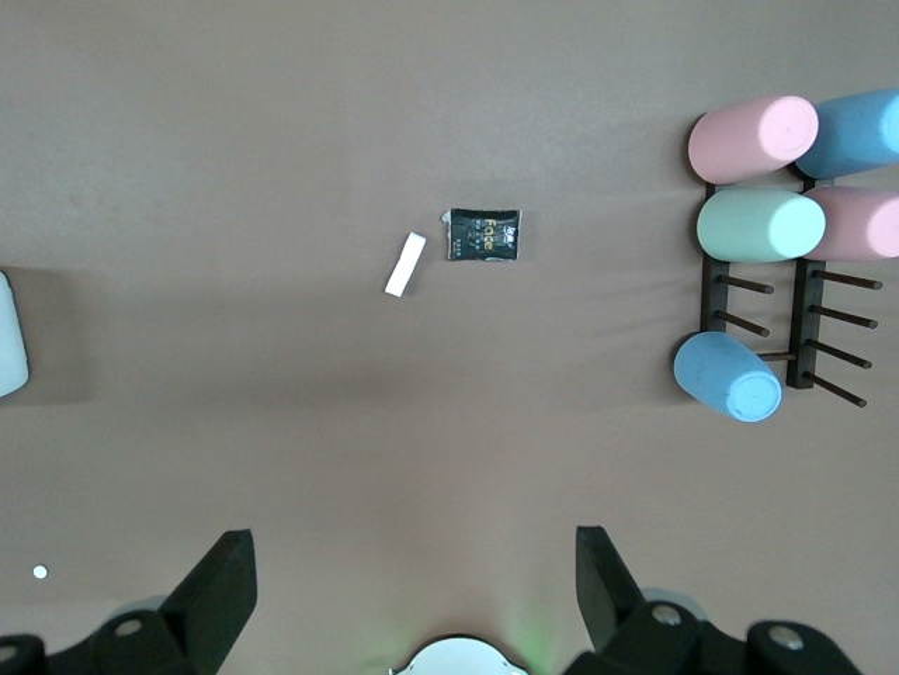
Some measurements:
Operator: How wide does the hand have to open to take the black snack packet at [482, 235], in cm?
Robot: Something like 5.1 centimetres.
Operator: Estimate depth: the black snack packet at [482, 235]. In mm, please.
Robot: I'd estimate 583 millimetres.
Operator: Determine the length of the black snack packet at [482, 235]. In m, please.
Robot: 0.075 metres.
